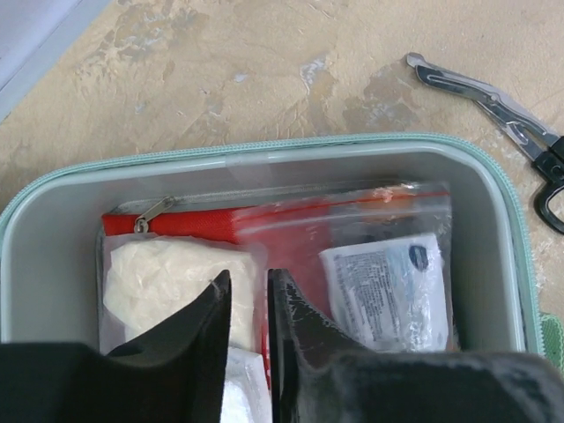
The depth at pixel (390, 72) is 23.7 cm.
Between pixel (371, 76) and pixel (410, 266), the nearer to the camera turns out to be pixel (410, 266).
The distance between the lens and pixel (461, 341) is 18.6 cm.
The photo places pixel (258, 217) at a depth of 20.7 cm.
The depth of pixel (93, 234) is 22.5 cm.
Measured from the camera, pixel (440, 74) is 23.0 cm away.
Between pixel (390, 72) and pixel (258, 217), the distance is 12.4 cm.
